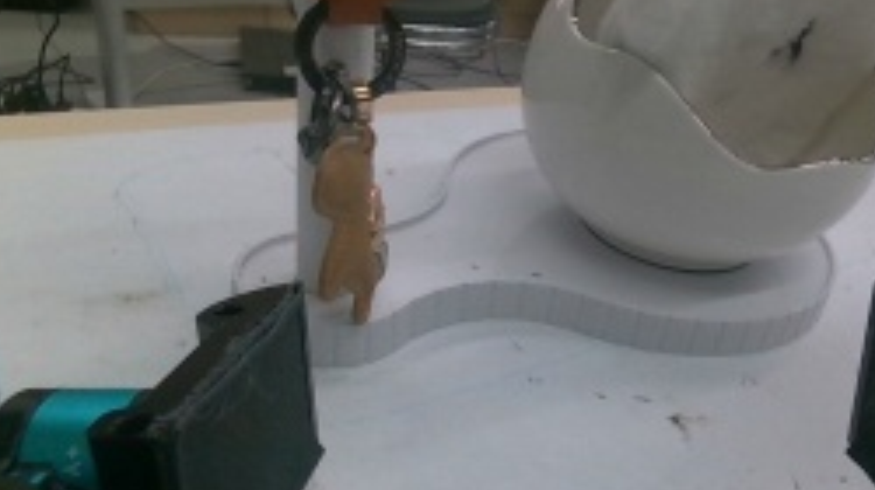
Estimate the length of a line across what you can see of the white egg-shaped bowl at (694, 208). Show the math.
True size ≈ 12.1 cm
Edge pixels: (537, 35), (844, 211)
Size in the image = √((844 − 537)² + (211 − 35)²) = 354 px
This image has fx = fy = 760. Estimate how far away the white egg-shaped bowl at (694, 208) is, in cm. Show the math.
Distance from the camera = focal length × true size / size in the image = 760 × 12.1 / 354 = 26.0 cm
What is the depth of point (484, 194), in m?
0.314
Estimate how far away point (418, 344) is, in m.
0.246
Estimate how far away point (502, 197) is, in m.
0.314
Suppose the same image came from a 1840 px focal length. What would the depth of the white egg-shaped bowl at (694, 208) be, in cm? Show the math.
Distance from the camera = focal length × true size / size in the image = 1840 × 12.1 / 354 = 62.9 cm
